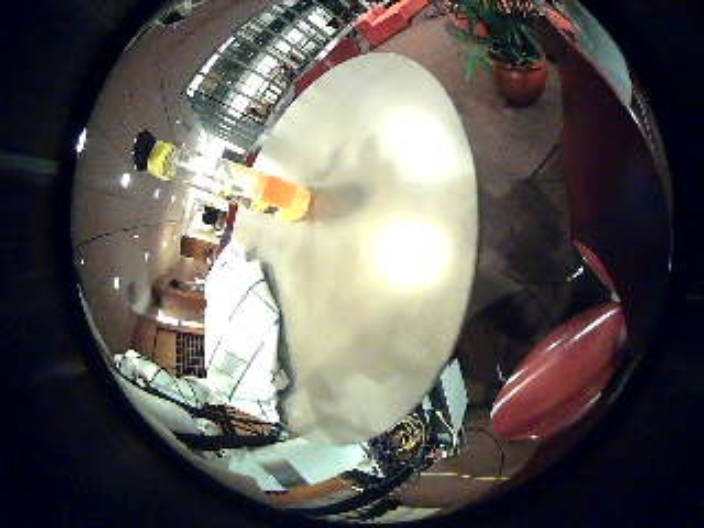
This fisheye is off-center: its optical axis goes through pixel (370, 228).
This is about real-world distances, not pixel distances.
The estimated distance from the point at (287, 181) to the point at (229, 249) is 23.6 centimeters.
The estimated depth of the point at (465, 168) from the camera is 8.8 centimeters.
Seen from the camera, the point at (287, 181) lies at a depth of 16.9 centimeters.
The z-distance from the camera to the point at (229, 249) is 26.1 centimeters.
Straight-line distance, the point at (436, 357) to the point at (465, 168): 10.9 centimeters.
